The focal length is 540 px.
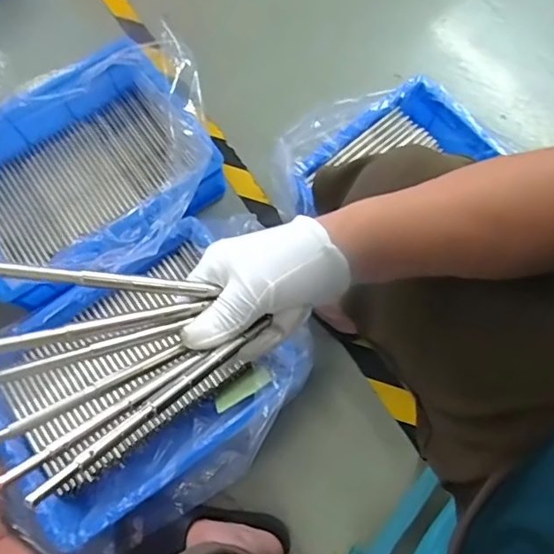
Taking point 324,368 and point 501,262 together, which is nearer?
point 501,262

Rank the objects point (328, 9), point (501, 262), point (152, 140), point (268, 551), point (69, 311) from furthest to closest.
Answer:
1. point (328, 9)
2. point (152, 140)
3. point (69, 311)
4. point (268, 551)
5. point (501, 262)

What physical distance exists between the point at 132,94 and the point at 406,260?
0.826 m

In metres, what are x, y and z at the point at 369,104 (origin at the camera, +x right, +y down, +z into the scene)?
(0.159, -0.295, 0.919)

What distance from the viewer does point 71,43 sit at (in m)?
1.160

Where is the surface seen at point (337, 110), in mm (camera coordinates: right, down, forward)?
(104, -288, 926)

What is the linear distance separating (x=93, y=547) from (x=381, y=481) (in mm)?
429

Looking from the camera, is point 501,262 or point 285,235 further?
point 501,262

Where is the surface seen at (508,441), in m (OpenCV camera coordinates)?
(0.192, 0.137, 0.440)

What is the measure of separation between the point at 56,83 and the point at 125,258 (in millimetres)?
355

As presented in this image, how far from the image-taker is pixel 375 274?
0.371 metres

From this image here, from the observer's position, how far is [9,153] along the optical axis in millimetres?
960

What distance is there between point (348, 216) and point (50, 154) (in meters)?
0.805

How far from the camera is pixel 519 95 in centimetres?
101.6

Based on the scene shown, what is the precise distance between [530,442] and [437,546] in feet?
0.689

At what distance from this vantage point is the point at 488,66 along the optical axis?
3.343ft

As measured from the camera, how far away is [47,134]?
3.255 feet

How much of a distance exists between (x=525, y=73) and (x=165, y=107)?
67.5 cm

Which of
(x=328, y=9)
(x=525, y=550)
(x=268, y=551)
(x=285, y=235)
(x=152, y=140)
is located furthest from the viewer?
(x=328, y=9)

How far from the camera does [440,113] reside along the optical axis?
3.004 feet

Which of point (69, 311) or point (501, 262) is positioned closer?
point (501, 262)

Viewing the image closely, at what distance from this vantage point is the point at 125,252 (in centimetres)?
81.0

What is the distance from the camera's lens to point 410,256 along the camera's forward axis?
36.3 centimetres
